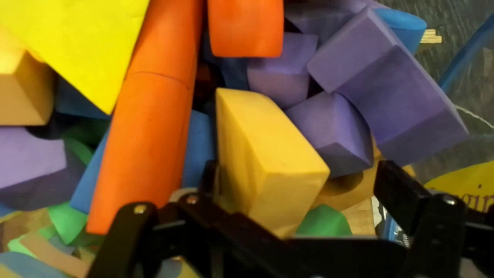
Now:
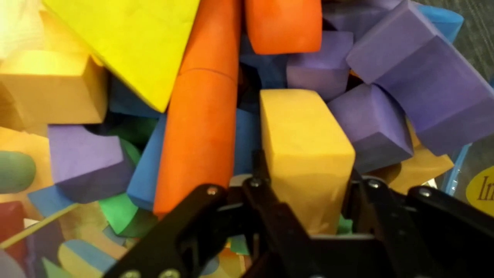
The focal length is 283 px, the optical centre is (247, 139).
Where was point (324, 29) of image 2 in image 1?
[287, 32]
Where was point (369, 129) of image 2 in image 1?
[328, 139]
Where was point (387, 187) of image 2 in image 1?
on the gripper
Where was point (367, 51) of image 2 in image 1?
[329, 58]
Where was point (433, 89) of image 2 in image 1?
[394, 99]
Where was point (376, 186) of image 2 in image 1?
on the gripper
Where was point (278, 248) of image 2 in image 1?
on the gripper
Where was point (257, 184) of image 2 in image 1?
on the gripper
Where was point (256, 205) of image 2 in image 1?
on the gripper
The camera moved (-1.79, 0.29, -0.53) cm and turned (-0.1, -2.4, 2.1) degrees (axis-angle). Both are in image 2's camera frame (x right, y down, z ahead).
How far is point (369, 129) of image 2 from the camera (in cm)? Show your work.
Same point in image 1: (328, 139)
Lens distortion: small
Without the rotation = (328, 139) rotated by (0.1, 2.4, -2.1) degrees = (341, 135)
Parallax in x = 341 - 369 = -28 px
Pixels from centre = 341 - 247 = 94 px
Depth = (focal length · move right - pixels from centre · move ahead) / parallax = (283 · (-1.79) - 94 · (-0.53)) / (-28) = (-506.57 - (-49.82)) / (-28) = -456.75 / (-28) = 16.3 cm
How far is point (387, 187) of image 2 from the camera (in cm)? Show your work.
Same point in image 1: it moves with the camera, so can't triangulate
Depth by eye ≈ 12.5 cm
